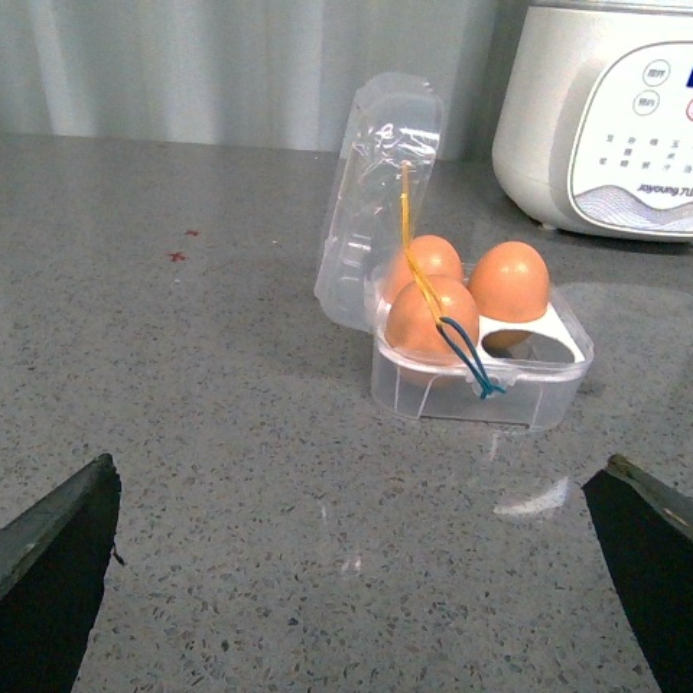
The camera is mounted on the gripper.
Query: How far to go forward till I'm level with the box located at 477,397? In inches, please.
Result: 5.4 in
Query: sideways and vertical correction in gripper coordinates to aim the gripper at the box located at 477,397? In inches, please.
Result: right by 2.8 in, down by 3.0 in
